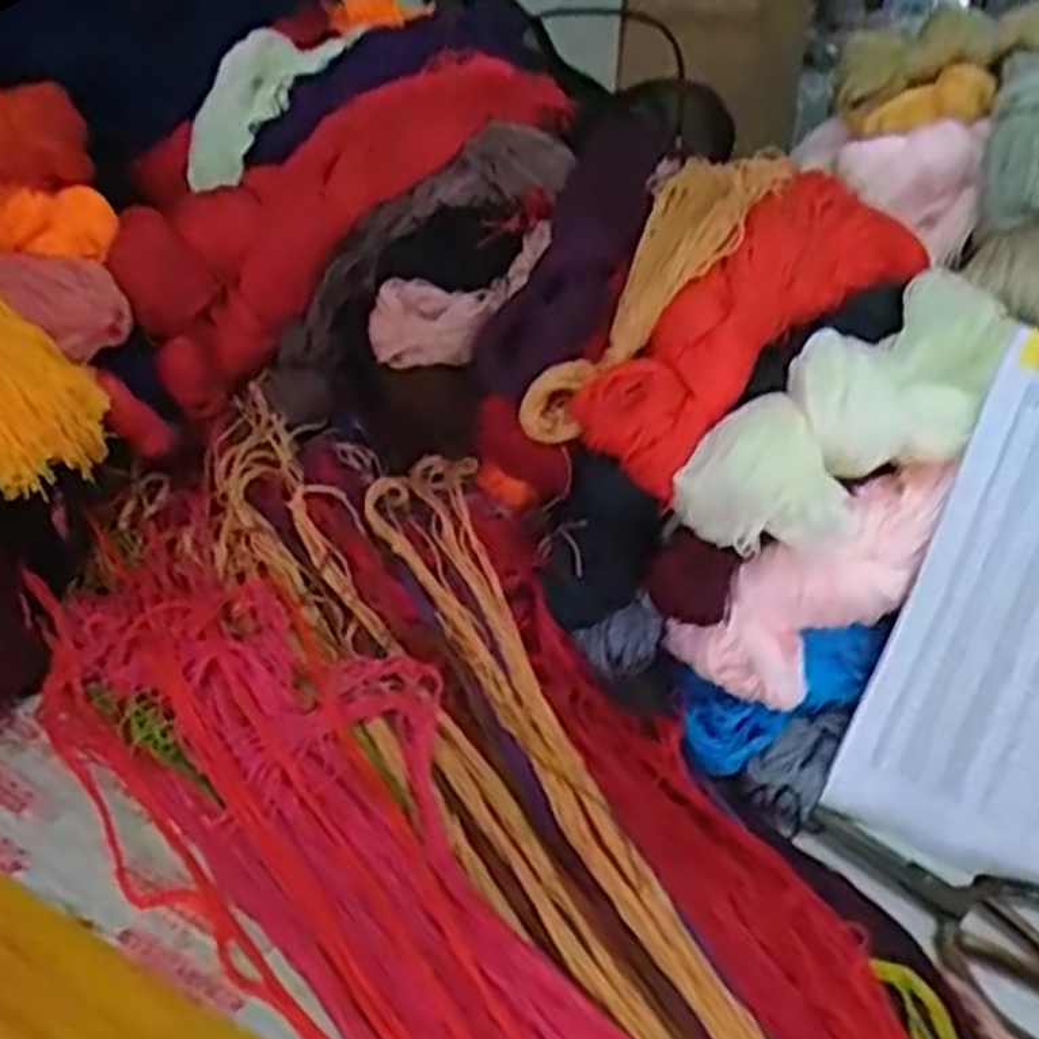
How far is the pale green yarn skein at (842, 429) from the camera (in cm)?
62.4
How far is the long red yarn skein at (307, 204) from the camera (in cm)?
74.6
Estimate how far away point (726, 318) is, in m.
0.619
